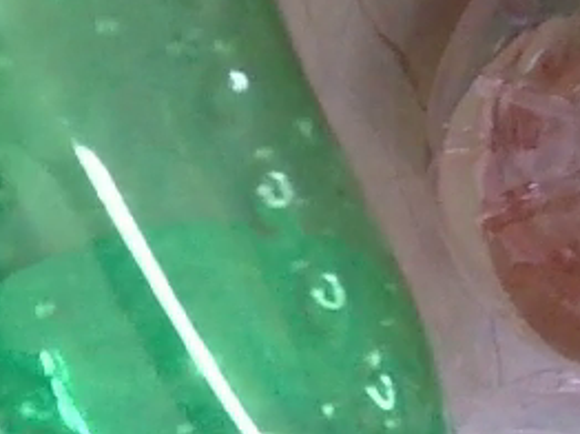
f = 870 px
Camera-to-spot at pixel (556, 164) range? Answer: About 4.2 inches.
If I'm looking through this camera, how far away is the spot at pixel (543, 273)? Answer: I'd say 4.3 inches.
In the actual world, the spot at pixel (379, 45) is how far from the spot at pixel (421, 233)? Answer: Looks like 1.2 inches.
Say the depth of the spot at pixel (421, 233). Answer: It's about 5.4 inches away.
